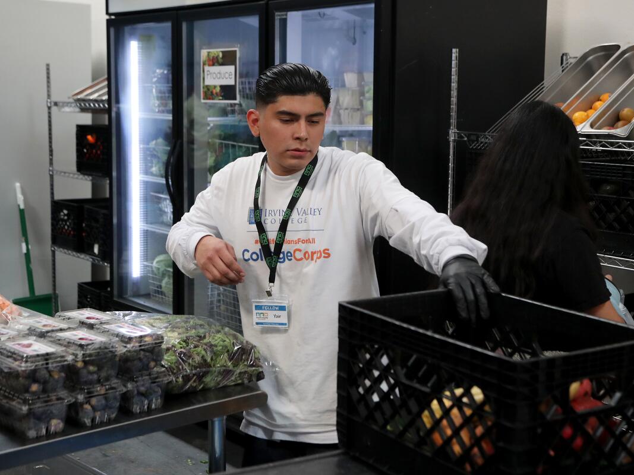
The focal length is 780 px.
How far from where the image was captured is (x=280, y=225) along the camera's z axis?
7.56 feet

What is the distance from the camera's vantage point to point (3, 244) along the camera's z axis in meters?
5.87

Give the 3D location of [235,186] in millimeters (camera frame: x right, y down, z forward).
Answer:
(-255, -159, 2454)

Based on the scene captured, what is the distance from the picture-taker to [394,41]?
10.0 ft

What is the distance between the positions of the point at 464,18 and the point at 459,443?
2471 millimetres

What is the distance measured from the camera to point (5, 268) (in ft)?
19.3

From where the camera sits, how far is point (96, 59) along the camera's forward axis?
628 centimetres

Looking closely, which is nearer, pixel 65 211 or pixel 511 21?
pixel 511 21

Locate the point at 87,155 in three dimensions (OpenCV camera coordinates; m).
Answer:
(-1.51, -0.54, 5.15)

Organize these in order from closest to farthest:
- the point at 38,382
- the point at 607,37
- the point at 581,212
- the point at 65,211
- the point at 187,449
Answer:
the point at 38,382 < the point at 581,212 < the point at 607,37 < the point at 187,449 < the point at 65,211

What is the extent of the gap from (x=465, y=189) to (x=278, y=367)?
0.99 metres

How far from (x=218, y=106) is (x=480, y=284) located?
3022 mm

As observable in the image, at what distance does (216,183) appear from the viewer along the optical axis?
8.18 feet

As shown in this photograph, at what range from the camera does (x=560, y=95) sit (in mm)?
3176

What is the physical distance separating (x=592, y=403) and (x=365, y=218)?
1.22 m

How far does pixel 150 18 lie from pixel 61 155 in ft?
6.90

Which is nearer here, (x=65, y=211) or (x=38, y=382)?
(x=38, y=382)

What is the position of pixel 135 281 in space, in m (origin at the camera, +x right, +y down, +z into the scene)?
(-1.14, 0.27, 4.93)

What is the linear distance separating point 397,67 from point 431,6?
30cm

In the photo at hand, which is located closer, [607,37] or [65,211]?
[607,37]

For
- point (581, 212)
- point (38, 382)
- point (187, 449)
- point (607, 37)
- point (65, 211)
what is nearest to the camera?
point (38, 382)

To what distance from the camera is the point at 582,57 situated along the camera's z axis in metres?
3.19

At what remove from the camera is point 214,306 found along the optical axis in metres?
4.30
